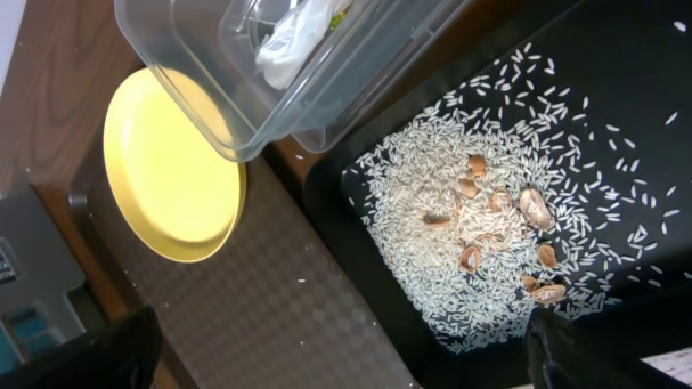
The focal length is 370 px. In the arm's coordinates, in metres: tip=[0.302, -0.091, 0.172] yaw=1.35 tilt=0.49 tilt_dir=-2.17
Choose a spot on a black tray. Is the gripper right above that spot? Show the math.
Black tray: at (585, 38)
Going straight down, the gripper lands at: (455, 196)
Error right in the image ≈ 0.061 m
Error up in the image ≈ 0.096 m
Image right, in the arm's axes = (cos(yaw), sin(yaw)) = (cos(1.35), sin(1.35)) = (0.219, 0.976)
Image up, in the arm's axes = (-sin(yaw), cos(yaw)) = (-0.976, 0.219)
Move = error right * image right + error up * image up = 0.061 * (0.219, 0.976) + 0.096 * (-0.976, 0.219) = (-0.080, 0.081) m
Target = tip + move = (0.302, -0.091) + (-0.080, 0.081) = (0.222, -0.010) m
Distance to move = sqrt((-0.080)^2 + 0.081^2) = 0.114 m
Lined up (within 0.02 m)? 0.114 >= 0.02, so no
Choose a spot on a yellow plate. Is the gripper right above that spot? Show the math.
Yellow plate: at (177, 186)
Going straight down, the gripper lands at: (455, 196)
Error right in the image ≈ -0.271 m
Error up in the image ≈ -0.020 m, after correcting for the viewing angle (in raw pixels, the point is above the landing spot)
Image right, in the arm's axes = (cos(yaw), sin(yaw)) = (cos(1.35), sin(1.35)) = (0.219, 0.976)
Image up, in the arm's axes = (-sin(yaw), cos(yaw)) = (-0.976, 0.219)
Move = error right * image right + error up * image up = -0.271 * (0.219, 0.976) + (-0.020) * (-0.976, 0.219) = (-0.040, -0.269) m
Target = tip + move = (0.302, -0.091) + (-0.040, -0.269) = (0.262, -0.360) m
Distance to move = sqrt((-0.040)^2 + (-0.269)^2) = 0.272 m
Lined up (within 0.02 m)? 0.272 >= 0.02, so no
